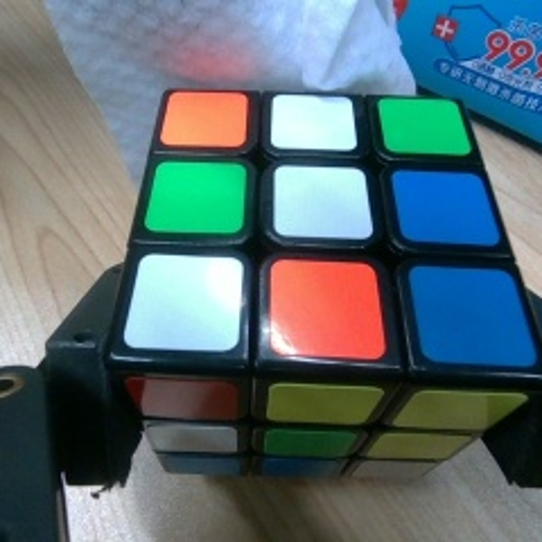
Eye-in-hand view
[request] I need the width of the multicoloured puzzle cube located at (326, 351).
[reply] 5.0 centimetres
